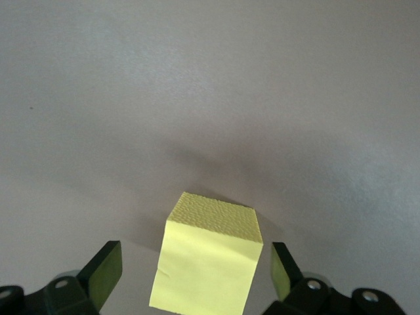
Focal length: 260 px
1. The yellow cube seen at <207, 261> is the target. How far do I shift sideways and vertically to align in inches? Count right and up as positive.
0.3, 0.0
